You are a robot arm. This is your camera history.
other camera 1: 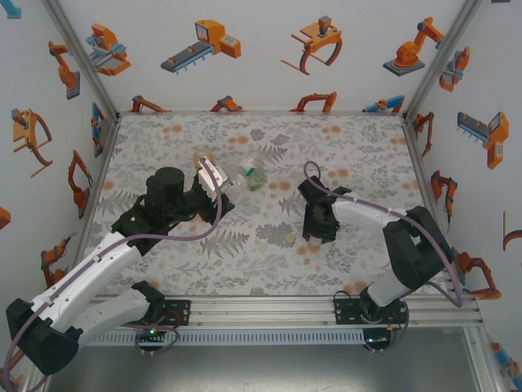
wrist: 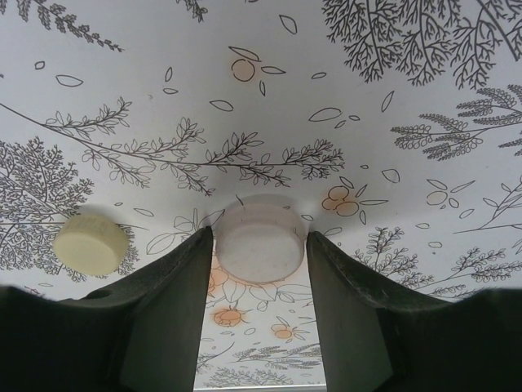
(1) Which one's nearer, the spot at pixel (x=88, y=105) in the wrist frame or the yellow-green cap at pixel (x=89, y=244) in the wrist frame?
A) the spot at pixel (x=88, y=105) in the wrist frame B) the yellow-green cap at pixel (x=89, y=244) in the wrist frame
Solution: A) the spot at pixel (x=88, y=105) in the wrist frame
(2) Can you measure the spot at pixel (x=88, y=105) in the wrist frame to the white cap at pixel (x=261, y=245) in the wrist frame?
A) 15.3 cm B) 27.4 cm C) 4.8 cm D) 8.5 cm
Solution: D) 8.5 cm
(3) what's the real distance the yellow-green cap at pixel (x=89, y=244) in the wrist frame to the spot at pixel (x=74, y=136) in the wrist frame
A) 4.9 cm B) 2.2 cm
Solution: A) 4.9 cm
